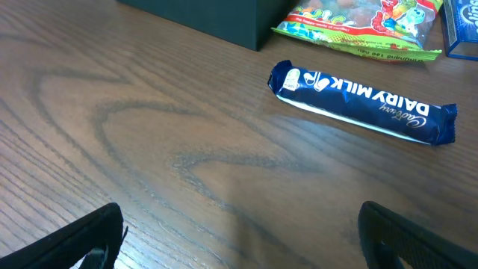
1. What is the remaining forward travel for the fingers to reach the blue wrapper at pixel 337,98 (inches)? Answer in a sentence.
The approach depth from the fingertips to the blue wrapper at pixel 337,98 is about 4 in.
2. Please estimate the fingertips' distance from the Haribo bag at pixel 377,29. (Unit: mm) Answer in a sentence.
The Haribo bag at pixel 377,29 is located 224 mm from the end effector's fingertips.
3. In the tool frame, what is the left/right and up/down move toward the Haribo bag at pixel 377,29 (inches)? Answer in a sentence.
Aligning the claw with the Haribo bag at pixel 377,29 in the gripper's own frame takes 5 in to the right and 3 in up.
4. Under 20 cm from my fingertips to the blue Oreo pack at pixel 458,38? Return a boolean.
false
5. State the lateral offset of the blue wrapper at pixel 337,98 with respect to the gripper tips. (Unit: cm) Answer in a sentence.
The TCP must translate sideways to align with the blue wrapper at pixel 337,98, by 8 cm to the right.
